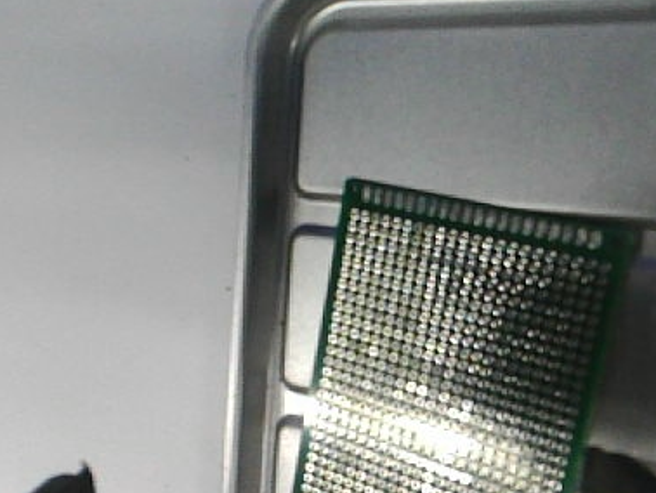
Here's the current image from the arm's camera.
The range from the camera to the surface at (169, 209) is 0.213 m.
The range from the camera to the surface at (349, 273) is 0.184 m.
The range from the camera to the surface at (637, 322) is 0.156 m.
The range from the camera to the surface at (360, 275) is 0.183 m.
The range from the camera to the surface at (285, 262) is 0.193 m.
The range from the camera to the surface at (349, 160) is 0.185 m.
